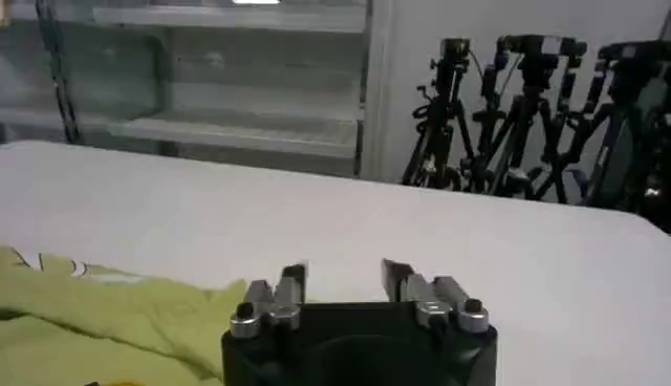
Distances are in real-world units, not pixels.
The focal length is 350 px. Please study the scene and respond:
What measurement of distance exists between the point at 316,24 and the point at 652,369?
100.9cm

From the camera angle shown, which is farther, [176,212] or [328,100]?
[328,100]

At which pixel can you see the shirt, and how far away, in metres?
[115,314], 0.284 metres

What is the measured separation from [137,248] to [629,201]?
123.4cm

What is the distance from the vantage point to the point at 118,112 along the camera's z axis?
4.189 feet

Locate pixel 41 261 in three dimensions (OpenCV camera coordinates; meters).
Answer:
(-0.292, 0.061, 0.336)

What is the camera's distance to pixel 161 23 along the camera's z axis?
1.045 meters

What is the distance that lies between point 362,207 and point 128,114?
121.4 cm

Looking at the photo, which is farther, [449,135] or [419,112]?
[419,112]

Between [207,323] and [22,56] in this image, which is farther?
[22,56]

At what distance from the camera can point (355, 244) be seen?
41.8cm

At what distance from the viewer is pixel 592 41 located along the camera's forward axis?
1343 millimetres

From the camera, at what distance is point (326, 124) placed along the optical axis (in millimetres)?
1347

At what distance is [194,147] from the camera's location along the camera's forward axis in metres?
1.547

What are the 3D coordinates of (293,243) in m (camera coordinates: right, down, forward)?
(-0.055, 0.052, 0.411)

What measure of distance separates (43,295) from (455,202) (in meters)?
0.512

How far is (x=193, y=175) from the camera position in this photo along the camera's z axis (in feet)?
1.980

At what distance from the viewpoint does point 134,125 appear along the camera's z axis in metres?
1.248
